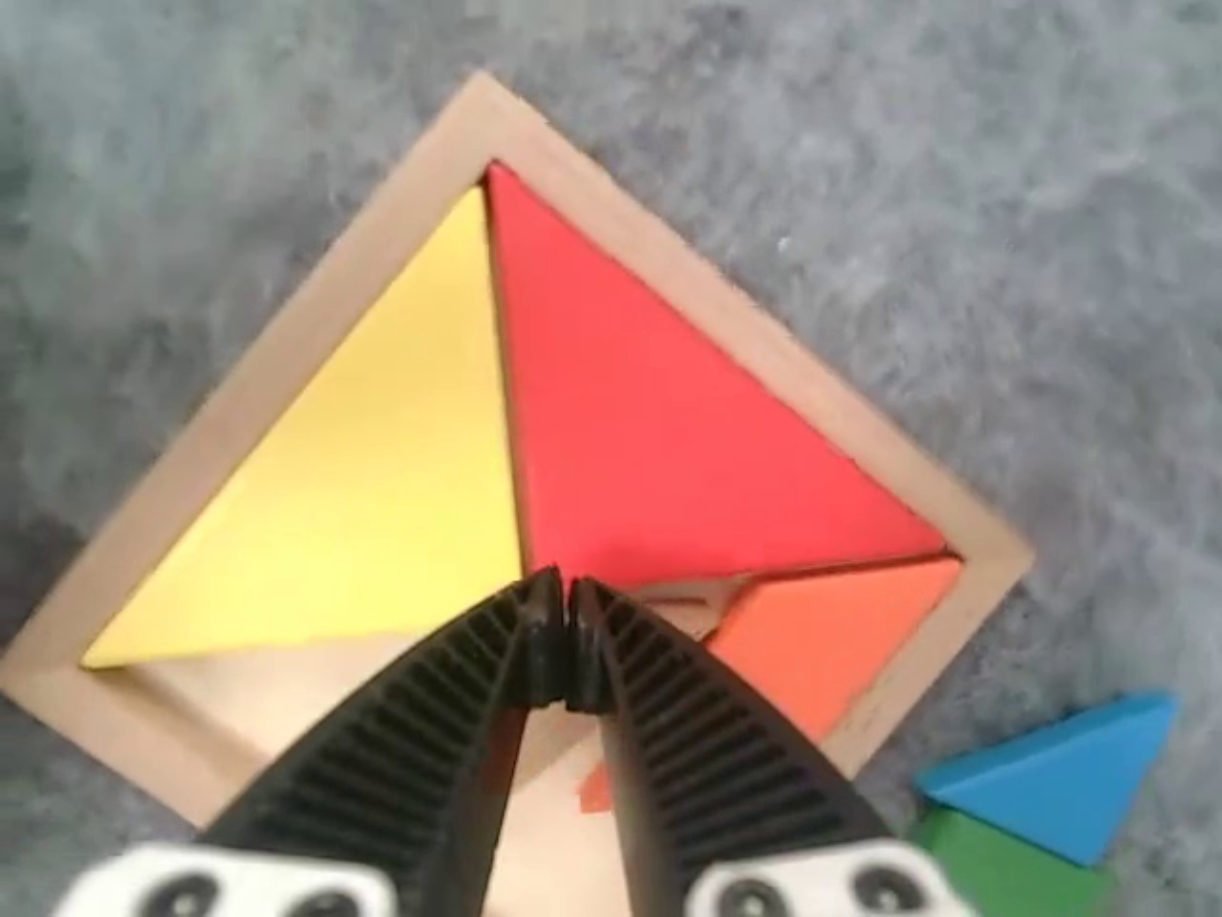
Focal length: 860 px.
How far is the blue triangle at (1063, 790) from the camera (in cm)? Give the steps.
Real size ≈ 2.6 cm
Endpoints: (1041, 729), (1090, 864)
Apparent size = √((1090 − 1041)² + (864 − 729)²) = 144 px
Distance from the camera = focal length × real size ÷ apparent size = 860 × 2.6 ÷ 144 = 15.5 cm
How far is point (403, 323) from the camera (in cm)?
13.4
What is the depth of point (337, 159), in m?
0.141
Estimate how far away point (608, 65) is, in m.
0.144
